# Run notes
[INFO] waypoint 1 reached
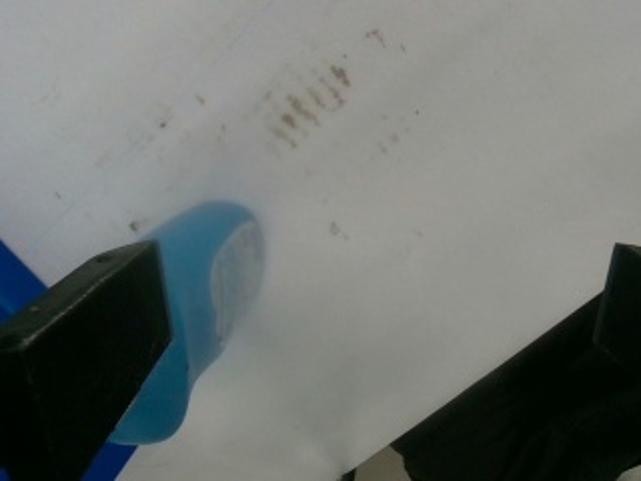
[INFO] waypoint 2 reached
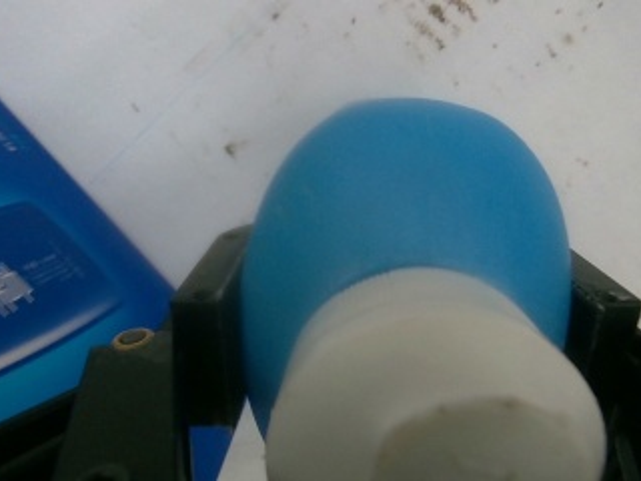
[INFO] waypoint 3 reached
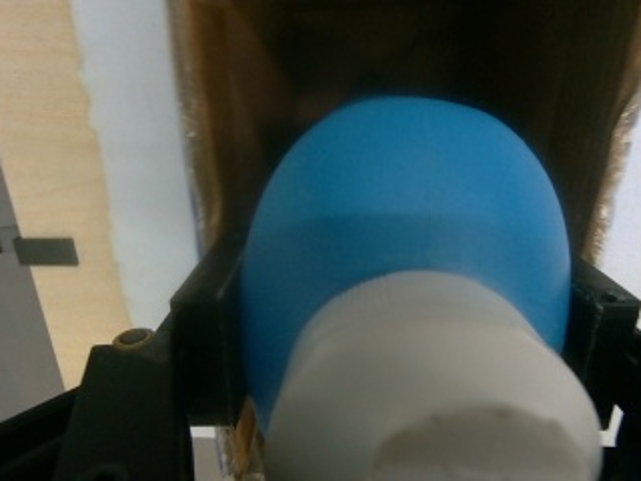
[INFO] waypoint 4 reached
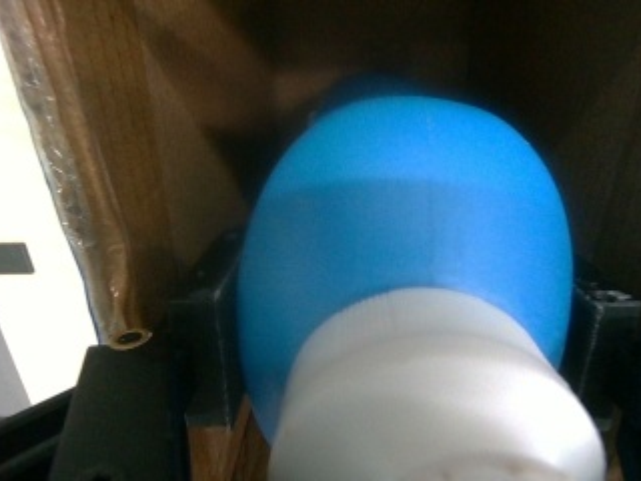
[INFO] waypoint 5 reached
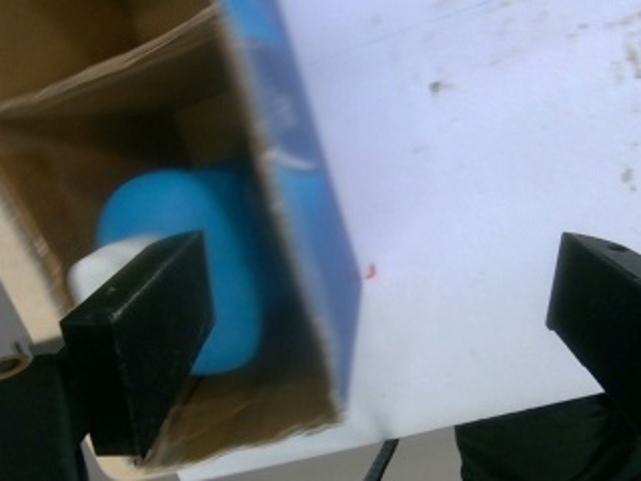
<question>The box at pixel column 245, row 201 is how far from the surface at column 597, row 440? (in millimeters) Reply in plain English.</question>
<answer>Estimated: 485 millimeters.</answer>
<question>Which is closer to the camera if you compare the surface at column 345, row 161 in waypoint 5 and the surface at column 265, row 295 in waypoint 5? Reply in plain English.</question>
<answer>That's the surface at column 265, row 295 in waypoint 5.</answer>
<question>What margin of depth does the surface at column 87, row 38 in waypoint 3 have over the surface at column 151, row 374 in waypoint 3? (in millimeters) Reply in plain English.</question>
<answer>Something like 201 millimeters.</answer>
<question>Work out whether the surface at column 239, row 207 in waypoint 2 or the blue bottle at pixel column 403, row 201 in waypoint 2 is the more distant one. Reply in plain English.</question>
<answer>The surface at column 239, row 207 in waypoint 2, it's more distant.</answer>
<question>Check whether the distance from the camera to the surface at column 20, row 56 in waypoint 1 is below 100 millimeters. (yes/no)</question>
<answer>no</answer>
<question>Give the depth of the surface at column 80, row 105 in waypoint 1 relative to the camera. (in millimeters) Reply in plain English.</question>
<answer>I'd say 303 millimeters.</answer>
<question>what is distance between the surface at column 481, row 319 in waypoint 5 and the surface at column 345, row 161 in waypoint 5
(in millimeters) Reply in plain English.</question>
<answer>Approximately 156 millimeters.</answer>
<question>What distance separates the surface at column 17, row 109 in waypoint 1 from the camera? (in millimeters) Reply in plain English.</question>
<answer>Looks like 307 millimeters.</answer>
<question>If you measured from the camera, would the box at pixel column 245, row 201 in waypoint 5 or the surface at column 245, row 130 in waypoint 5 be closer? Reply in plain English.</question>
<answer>Closer: the box at pixel column 245, row 201 in waypoint 5</answer>
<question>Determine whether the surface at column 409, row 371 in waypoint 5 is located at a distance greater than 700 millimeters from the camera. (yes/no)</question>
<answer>no</answer>
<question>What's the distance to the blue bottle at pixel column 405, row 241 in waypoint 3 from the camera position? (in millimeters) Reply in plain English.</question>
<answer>Close to 73 millimeters.</answer>
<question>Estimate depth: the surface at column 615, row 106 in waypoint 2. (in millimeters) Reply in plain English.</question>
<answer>It's about 236 millimeters away.</answer>
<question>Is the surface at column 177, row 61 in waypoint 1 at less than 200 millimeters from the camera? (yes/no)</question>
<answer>no</answer>
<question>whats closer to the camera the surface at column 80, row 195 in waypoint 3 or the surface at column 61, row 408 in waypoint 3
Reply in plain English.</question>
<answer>The surface at column 61, row 408 in waypoint 3 is closer to the camera.</answer>
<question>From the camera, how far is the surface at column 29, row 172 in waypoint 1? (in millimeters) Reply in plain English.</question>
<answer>Roughly 317 millimeters.</answer>
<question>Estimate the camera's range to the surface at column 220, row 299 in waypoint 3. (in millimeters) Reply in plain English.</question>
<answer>Depth: 78 millimeters.</answer>
